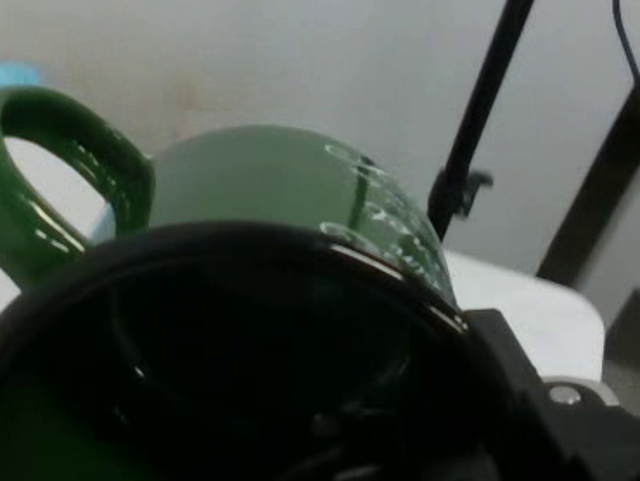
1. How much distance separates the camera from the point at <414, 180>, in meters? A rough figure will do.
1.20 m
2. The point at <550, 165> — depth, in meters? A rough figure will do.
1.14 m
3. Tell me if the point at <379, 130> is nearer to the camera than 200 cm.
yes
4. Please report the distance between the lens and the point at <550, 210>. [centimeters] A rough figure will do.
119 cm
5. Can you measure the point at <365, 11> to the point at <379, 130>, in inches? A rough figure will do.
6 in
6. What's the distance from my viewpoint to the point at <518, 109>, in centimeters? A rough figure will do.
110 cm
